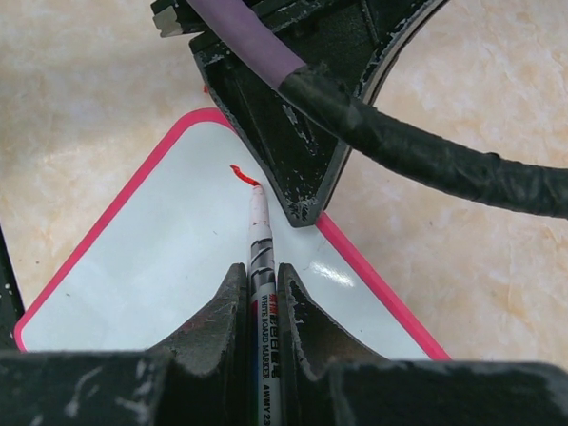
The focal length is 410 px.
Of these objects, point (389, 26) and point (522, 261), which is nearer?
point (389, 26)

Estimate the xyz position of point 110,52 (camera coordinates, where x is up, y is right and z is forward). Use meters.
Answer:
(0.159, -0.171, 0.402)

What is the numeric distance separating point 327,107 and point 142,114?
36.3 centimetres

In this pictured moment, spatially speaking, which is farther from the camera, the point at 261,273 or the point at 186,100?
the point at 186,100

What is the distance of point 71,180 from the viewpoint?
379 millimetres

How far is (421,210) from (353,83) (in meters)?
0.328

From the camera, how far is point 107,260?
24.1 cm

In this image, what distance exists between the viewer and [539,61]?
492mm

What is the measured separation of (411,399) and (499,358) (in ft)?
1.547

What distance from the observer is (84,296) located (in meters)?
0.261

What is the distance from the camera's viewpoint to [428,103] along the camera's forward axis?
0.457 m

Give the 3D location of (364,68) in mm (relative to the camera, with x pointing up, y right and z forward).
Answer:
(46, 26, 131)

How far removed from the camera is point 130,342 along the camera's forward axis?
263 millimetres

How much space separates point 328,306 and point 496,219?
0.332 metres

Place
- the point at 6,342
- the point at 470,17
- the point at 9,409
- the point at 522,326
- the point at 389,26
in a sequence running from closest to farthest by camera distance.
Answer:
the point at 9,409
the point at 389,26
the point at 6,342
the point at 522,326
the point at 470,17

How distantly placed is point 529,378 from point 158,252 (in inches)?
8.36

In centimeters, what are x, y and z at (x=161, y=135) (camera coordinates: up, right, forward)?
(7.6, -12.0, 39.9)

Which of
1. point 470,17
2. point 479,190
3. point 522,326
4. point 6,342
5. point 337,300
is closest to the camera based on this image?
point 479,190

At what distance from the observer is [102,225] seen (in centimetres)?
23.3

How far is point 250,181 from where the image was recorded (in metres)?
0.189

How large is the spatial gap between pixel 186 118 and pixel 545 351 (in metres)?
0.452

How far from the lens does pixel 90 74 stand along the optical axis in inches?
15.59
